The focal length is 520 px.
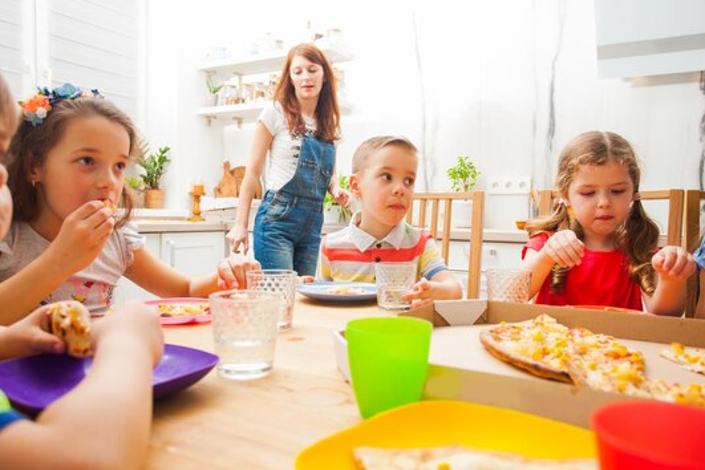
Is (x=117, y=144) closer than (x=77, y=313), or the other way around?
(x=77, y=313)

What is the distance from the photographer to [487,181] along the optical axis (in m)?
3.39

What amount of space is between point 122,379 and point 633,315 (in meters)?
0.86

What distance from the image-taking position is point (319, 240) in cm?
274

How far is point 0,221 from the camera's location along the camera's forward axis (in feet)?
1.45

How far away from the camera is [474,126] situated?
3.43m

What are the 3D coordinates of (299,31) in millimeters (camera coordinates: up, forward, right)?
(1603, 4103, -415)

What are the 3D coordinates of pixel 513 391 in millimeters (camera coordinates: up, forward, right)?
(-156, 512, 161)

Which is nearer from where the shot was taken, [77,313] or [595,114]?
[77,313]

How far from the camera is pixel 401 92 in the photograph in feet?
12.1

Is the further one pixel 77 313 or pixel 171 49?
pixel 171 49

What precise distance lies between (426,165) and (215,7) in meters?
2.30

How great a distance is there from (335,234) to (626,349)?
1.26 meters

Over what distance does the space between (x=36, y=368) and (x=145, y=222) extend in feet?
9.00

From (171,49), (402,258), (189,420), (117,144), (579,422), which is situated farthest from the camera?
(171,49)

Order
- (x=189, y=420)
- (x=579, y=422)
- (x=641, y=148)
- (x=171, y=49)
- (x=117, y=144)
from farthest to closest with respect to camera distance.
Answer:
1. (x=171, y=49)
2. (x=641, y=148)
3. (x=117, y=144)
4. (x=189, y=420)
5. (x=579, y=422)

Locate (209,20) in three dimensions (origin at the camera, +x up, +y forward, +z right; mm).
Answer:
(1780, 4359, -1187)

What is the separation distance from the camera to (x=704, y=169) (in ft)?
9.12

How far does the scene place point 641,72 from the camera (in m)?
2.73

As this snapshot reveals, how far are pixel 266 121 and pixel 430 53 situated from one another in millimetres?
1482

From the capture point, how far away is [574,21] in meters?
3.09

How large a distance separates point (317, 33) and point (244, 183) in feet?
5.22

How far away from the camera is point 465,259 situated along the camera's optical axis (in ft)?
9.50
